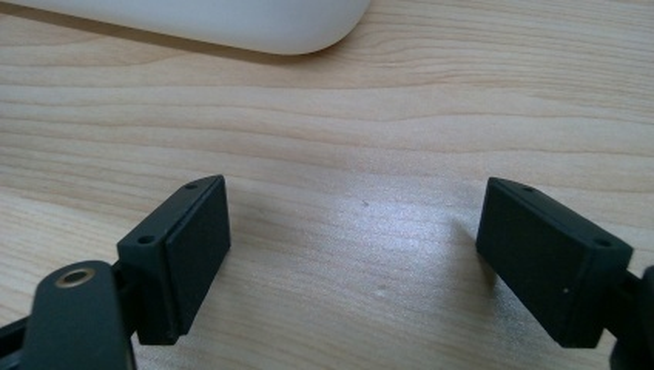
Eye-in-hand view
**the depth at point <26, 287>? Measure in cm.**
9.5 cm

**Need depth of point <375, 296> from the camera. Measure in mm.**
94 mm

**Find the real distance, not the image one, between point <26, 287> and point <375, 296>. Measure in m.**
0.099 m

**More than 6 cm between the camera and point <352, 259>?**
yes

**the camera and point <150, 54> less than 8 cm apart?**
no

